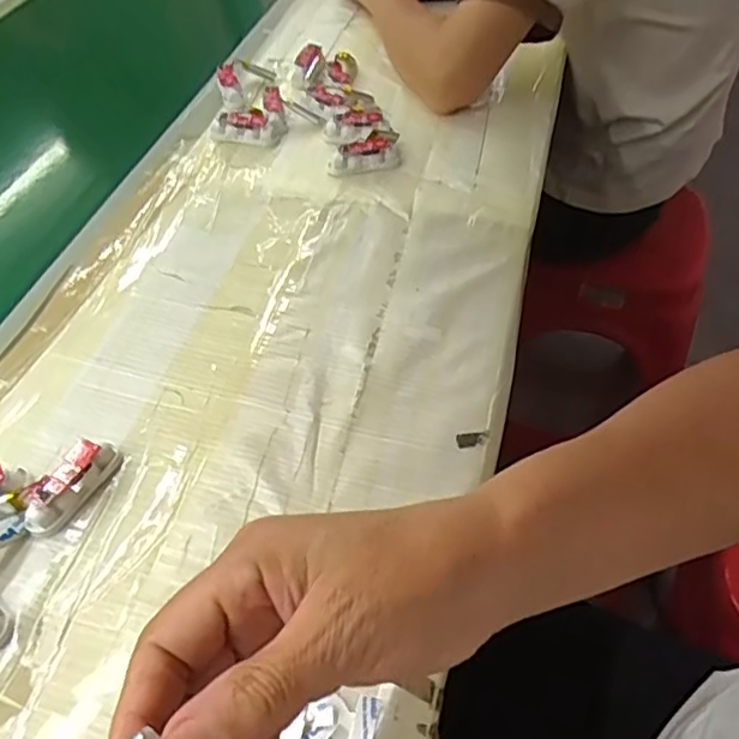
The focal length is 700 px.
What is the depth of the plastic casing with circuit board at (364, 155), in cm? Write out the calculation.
Edge pixels: (328, 163), (399, 151)
Actual span: about 6.2 cm
Span in pixels = sqrt((399 - 328)^2 + (163 - 151)^2) = 72 px
Depth = focal length * actual span / span in pixels = 700 * 6.2 / 72 = 60.3 cm
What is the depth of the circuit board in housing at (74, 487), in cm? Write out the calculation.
Edge pixels: (109, 443), (27, 531)
Actual span: about 6.7 cm
Span in pixels = sqrt((109 - 27)^2 + (531 - 443)^2) = 120 px
Depth = focal length * actual span / span in pixels = 700 * 6.7 / 120 = 39.1 cm
